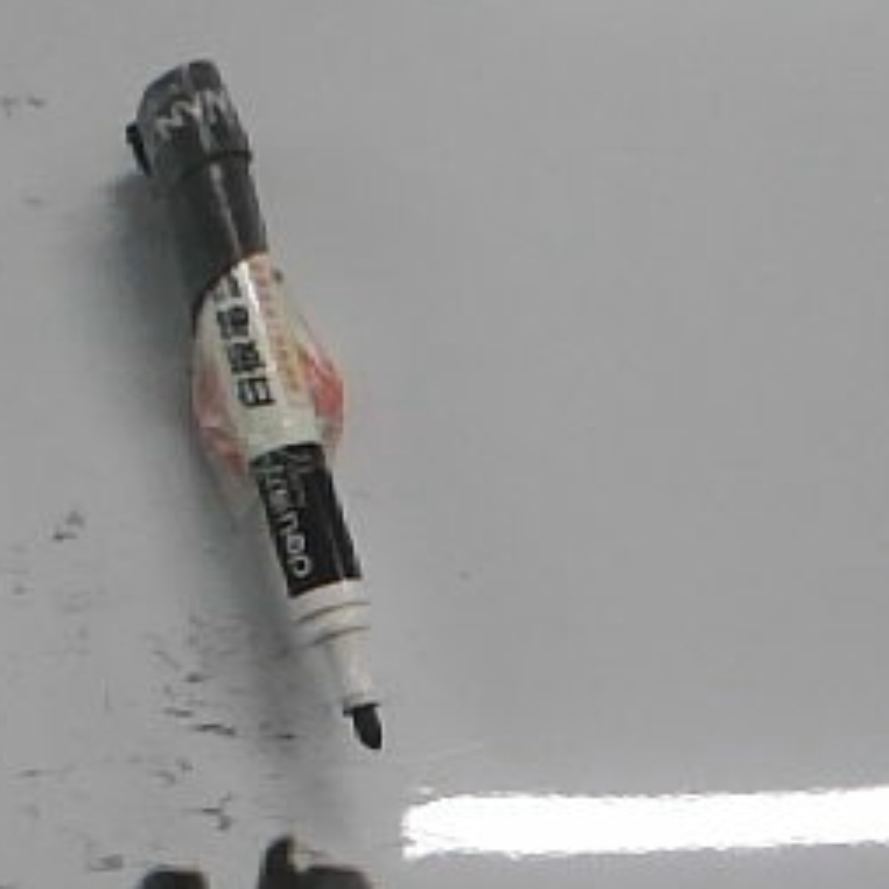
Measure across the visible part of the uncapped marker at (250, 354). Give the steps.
Physical size ≈ 11.9 cm
Edge pixels: (147, 86), (363, 648)
Size in the image = sqrt((363 - 147)^2 + (648 - 86)^2) = 602 px
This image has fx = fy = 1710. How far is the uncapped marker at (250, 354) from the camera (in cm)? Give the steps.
Depth = focal length * physical size / size in the image = 1710 * 11.9 / 602 = 33.8 cm
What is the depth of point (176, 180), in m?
0.33
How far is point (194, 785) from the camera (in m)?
0.34
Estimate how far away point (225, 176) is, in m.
0.33
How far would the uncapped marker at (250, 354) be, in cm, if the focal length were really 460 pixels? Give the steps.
Depth = focal length * physical size / size in the image = 460 * 11.9 / 602 = 9.1 cm
